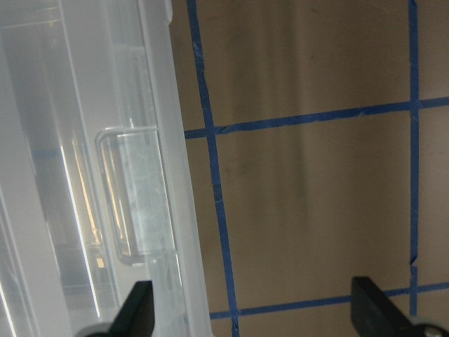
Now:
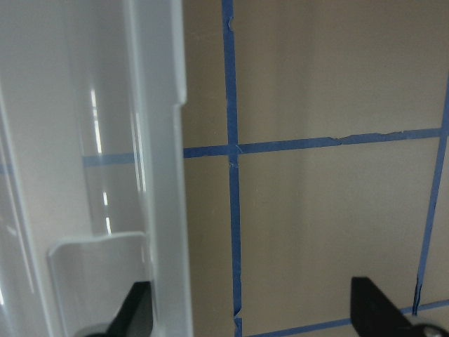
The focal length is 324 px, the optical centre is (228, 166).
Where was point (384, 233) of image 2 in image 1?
out of view
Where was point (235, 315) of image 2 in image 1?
[411, 263]
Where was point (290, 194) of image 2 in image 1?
out of view
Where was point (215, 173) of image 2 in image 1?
[399, 127]
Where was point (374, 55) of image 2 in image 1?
out of view
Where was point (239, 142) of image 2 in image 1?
[420, 98]
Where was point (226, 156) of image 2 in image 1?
[409, 111]
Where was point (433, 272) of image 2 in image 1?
out of view
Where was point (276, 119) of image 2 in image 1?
out of view
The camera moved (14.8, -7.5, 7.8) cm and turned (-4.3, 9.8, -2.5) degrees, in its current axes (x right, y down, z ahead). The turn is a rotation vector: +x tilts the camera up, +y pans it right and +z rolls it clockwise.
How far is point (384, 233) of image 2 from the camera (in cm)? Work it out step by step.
Same point in image 1: out of view, so can't triangulate
Depth ~ 38.5 cm
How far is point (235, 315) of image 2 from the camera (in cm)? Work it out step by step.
Same point in image 1: (411, 263)
Lens distortion: small
With the camera's turn undone = (411, 263) rotated by (4.3, -9.8, 2.5) degrees = (338, 237)
Parallax in x = 338 - 235 = 103 px
Pixels from centre = 338 - 228 = 110 px
Depth = (focal length * move right - pixels from centre * move ahead) / parallax = (324 * 14.8 - 110 * 7.8) / 103 = (4795.2 - 858) / 103 = 3937.2 / 103 = 38.2 cm
